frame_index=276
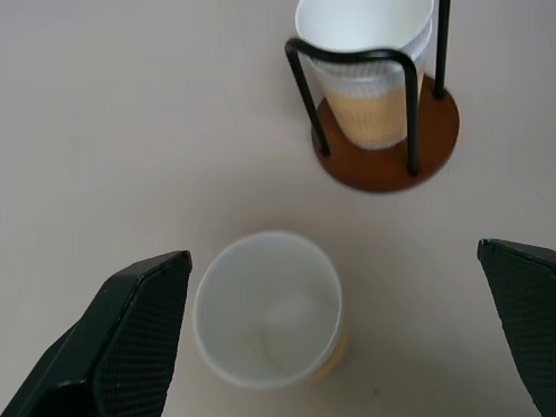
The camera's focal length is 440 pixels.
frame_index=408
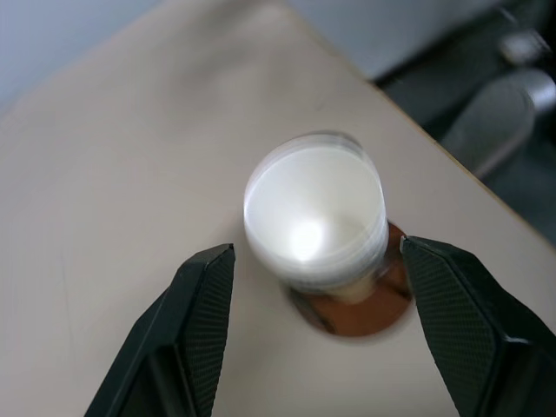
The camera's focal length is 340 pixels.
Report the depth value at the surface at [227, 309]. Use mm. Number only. 93
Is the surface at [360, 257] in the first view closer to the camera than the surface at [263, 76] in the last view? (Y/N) Y
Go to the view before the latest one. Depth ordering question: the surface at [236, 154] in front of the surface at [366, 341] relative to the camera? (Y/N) N
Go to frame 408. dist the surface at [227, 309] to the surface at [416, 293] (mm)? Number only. 53
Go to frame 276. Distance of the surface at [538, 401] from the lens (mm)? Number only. 81
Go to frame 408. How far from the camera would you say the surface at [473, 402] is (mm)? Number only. 67
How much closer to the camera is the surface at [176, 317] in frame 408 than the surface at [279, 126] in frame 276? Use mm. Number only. 271
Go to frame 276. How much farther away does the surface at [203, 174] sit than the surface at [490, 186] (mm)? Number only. 57
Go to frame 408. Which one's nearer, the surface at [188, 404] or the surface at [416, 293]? surface at [188, 404]
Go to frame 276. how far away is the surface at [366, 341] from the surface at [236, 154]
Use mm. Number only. 165
